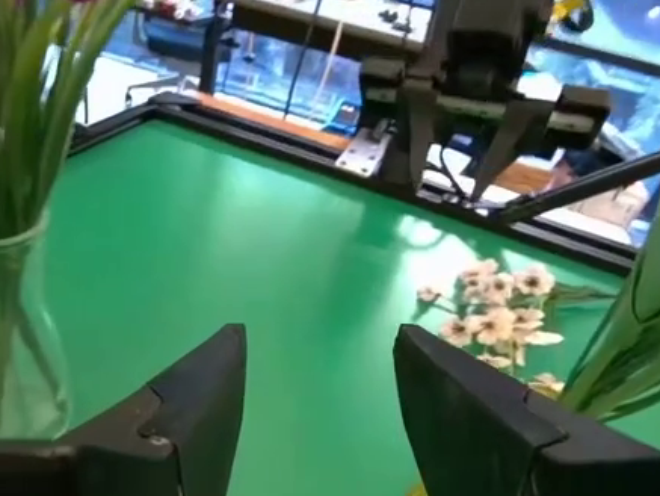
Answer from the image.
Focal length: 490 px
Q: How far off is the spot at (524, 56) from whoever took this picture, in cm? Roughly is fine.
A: Approximately 39 cm.
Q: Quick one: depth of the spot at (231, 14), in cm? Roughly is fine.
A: I'd estimate 99 cm.
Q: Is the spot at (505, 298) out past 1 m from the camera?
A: nope
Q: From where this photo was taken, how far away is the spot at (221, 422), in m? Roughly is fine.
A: Its depth is about 0.08 m.
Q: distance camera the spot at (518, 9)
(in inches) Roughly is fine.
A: Estimated at 15 in.
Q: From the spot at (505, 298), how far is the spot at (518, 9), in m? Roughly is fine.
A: About 0.25 m.
